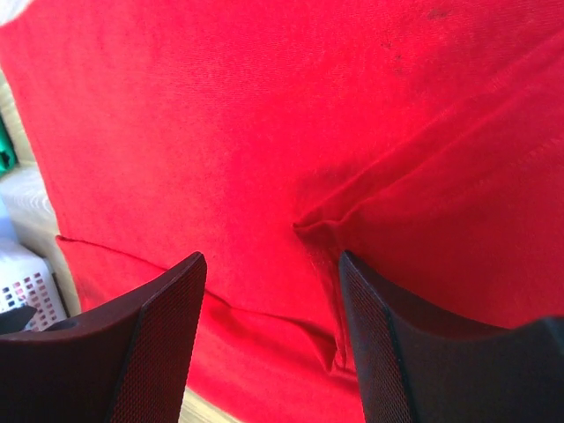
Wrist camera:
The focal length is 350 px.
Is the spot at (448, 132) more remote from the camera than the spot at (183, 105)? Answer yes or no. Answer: No.
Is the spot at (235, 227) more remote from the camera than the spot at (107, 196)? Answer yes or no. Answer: No.
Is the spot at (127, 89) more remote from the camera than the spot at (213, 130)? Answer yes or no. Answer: Yes.
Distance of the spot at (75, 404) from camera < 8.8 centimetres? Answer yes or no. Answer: Yes.
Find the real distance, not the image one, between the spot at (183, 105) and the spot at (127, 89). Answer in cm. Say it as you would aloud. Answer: Six centimetres.
